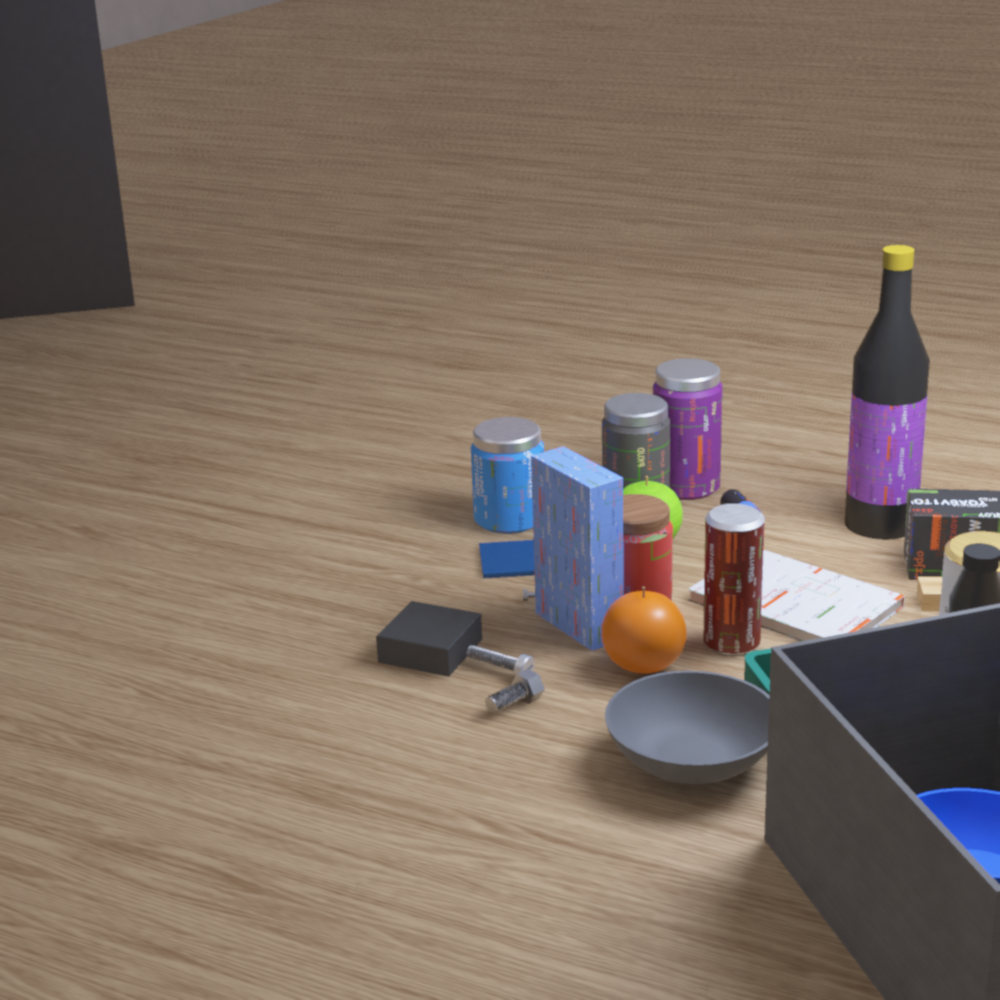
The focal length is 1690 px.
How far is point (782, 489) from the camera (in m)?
1.88
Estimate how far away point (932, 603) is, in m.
1.61
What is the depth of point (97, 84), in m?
2.42
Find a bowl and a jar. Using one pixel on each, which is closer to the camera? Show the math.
Bowl: at (690, 725), depth ≈ 143.8 cm
Jar: at (504, 473), depth ≈ 177.0 cm
Comparison: 143.8 < 177.0
Closer to the camera: bowl
